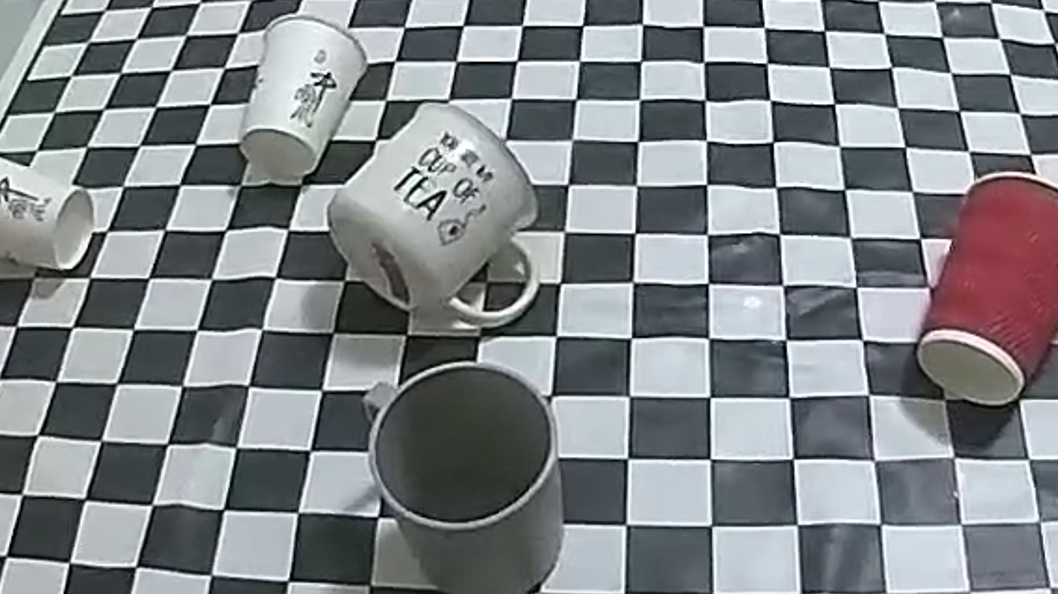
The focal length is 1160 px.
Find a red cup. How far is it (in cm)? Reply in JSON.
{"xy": [1025, 245], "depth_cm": 62.5}
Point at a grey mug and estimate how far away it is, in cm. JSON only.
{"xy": [464, 449], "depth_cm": 54.9}
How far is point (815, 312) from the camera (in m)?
0.683
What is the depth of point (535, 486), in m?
0.496
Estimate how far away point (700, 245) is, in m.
0.710
